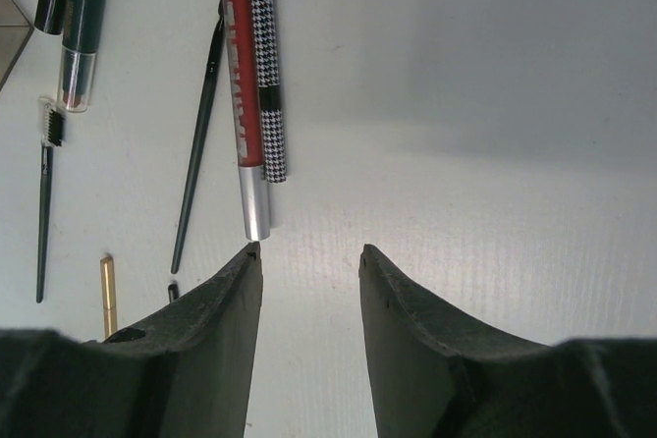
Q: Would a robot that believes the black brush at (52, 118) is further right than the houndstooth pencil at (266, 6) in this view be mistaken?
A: Yes
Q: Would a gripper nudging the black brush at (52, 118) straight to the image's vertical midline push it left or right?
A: Right
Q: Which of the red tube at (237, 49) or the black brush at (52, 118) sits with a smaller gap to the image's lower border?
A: The black brush
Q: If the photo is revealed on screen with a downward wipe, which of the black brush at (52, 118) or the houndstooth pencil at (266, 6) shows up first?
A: The houndstooth pencil
